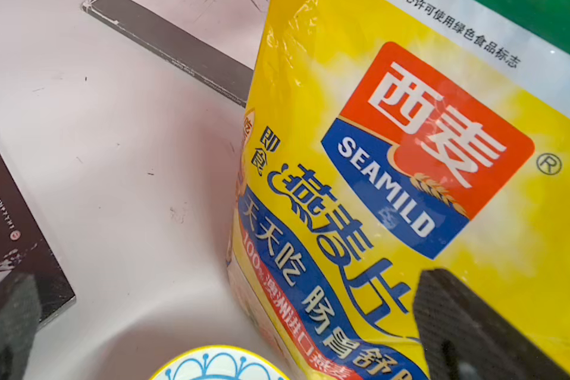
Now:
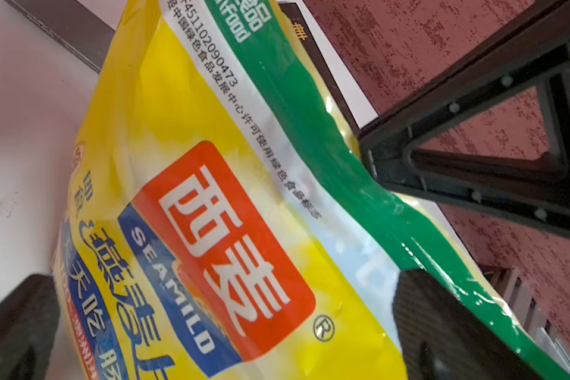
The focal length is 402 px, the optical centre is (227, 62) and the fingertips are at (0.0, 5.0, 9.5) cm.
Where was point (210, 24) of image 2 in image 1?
out of view
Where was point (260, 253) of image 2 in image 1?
[466, 117]
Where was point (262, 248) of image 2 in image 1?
[467, 112]
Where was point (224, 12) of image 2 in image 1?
out of view
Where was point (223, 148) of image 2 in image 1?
[405, 41]
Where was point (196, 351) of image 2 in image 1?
[415, 238]
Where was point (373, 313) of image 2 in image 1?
out of view
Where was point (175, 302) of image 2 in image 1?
[387, 200]
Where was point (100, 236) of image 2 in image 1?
[297, 174]
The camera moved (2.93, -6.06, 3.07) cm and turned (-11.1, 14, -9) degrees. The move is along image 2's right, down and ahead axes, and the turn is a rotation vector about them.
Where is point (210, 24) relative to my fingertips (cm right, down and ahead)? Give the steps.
In image 1: out of view, so can't triangulate
Depth ≈ 14.0 cm
Right of the camera = (x − centre x) × depth / focal length = (210 − 227) × 14.0 / 402 = -0.6 cm
Down from the camera = (y − centre y) × depth / focal length = (24 − 62) × 14.0 / 402 = -1.3 cm
From the fingertips = (right, down, depth) − fingertips = (-0.6, -1.3, 14.0) − (0.0, 5.0, 9.5) = (-0.6, -6.3, 4.5) cm
Would the fingertips close on that exact spot? no
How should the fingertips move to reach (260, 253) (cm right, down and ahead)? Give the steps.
In image 1: (466, 117)
Lens distortion: small
Corrected for the turn = (466, 117) rotated by (11.1, -14, 9) degrees = (342, 62)
Shift in y = 62 − 253 = -191 px
Pixels from centre = 62 − 62 = 0 px
Depth = (focal length × move down − pixels from centre × move ahead) / shift = (402 × (-6.06) − 0 × 3.07) / (-191) = (-2436.12 − 0) / (-191) = -2436.12 / (-191) = 12.8 cm
Right of the camera ≈ 1.1 cm
Down from the camera ≈ 5.7 cm
From the fingertips = (right, down, depth) − fingertips = (1.1, 5.7, 12.8) − (0.0, 5.0, 9.5) = (1.1, 0.7, 3.3) cm
Would the fingertips close on that exact spot? no
